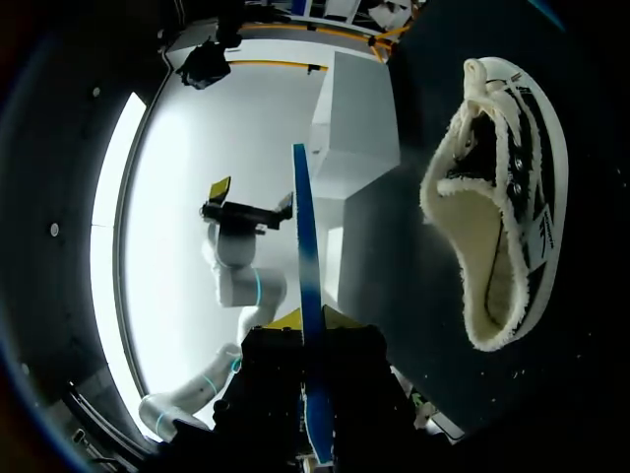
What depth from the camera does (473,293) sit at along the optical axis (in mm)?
133

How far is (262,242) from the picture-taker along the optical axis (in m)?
1.504

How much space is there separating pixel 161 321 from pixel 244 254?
1755 millimetres

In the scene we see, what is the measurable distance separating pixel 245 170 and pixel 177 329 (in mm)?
1463

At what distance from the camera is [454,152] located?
0.126 m

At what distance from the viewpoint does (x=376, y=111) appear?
14.01 inches

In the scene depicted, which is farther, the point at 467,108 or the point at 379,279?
the point at 379,279

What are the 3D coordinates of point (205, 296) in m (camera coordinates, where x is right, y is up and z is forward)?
(-0.867, -0.489, 1.417)

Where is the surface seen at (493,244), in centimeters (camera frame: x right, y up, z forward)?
(16.5, -1.0, 14.1)

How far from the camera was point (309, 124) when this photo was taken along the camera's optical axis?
157.3 cm

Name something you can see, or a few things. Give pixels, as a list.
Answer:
- shoe (502, 188)

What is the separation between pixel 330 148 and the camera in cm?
33.8

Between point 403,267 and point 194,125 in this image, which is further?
point 194,125

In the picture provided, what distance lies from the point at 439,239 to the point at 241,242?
11.94 inches

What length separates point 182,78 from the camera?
97.2cm

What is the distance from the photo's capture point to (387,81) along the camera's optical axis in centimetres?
36.6

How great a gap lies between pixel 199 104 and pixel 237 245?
1.884 m

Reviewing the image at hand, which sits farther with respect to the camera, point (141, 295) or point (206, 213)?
point (141, 295)
